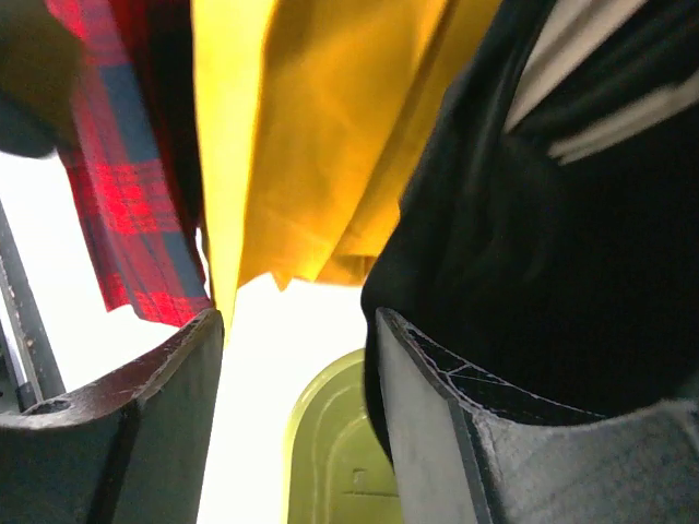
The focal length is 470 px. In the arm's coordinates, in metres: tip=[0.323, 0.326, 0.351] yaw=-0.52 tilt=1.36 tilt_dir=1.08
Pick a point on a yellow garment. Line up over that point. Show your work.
Yellow garment: at (326, 73)
Spot straight below the gripper: (343, 439)
Offset right in the picture ≈ 0.011 m, after correcting for the viewing angle (in raw pixels, the point is left of the landing spot)
Offset up in the picture ≈ 0.125 m
Picture right, in the arm's axes = (cos(yaw), sin(yaw)) = (cos(-0.52), sin(-0.52)) = (0.868, -0.497)
Picture up, in the arm's axes = (-sin(yaw), cos(yaw)) = (0.497, 0.868)
Move = offset right * picture right + offset up * picture up = 0.011 * (0.868, -0.497) + 0.125 * (0.497, 0.868) = (0.072, 0.103) m
Target = tip + move = (0.323, 0.326) + (0.072, 0.103) = (0.395, 0.429) m
Length of the move = sqrt(0.072^2 + 0.103^2) = 0.126 m
Lined up before the move (within 0.02 m)? 0.126 >= 0.02, so no
